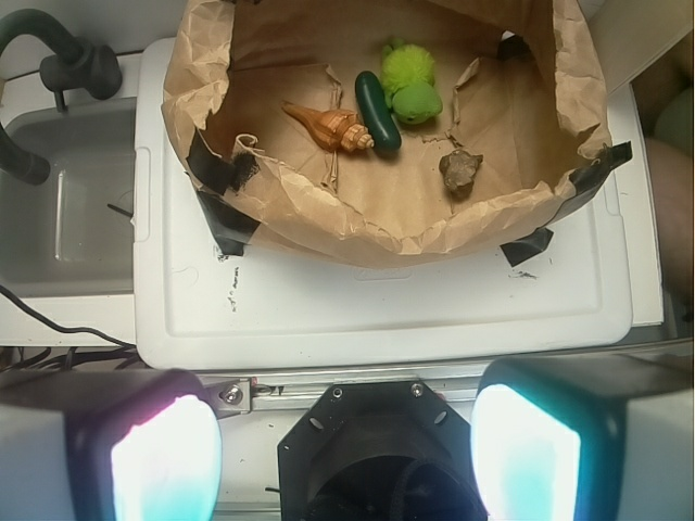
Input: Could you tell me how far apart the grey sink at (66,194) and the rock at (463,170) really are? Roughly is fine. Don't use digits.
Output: Forty-one centimetres
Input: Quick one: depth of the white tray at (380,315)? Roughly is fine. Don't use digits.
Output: Twenty-eight centimetres
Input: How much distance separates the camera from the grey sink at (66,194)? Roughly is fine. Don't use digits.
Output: Thirty-eight centimetres
